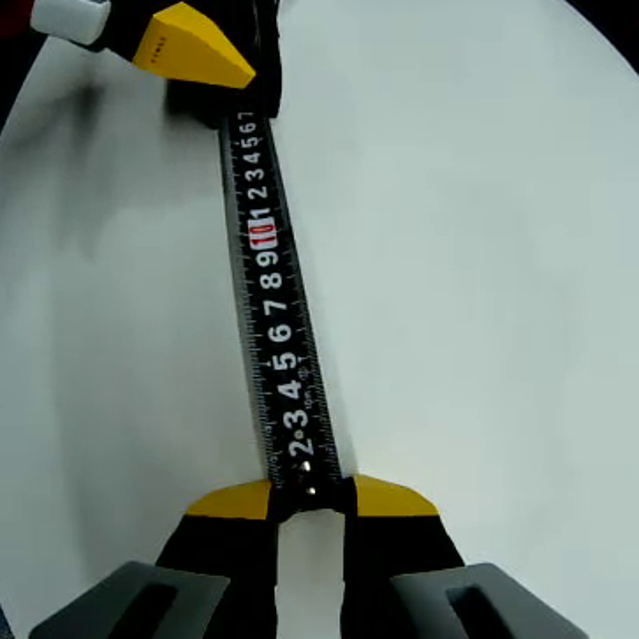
How wide is the tape measure at [286, 382] from the gripper's point of view? Report lengths in metres.
0.023 m

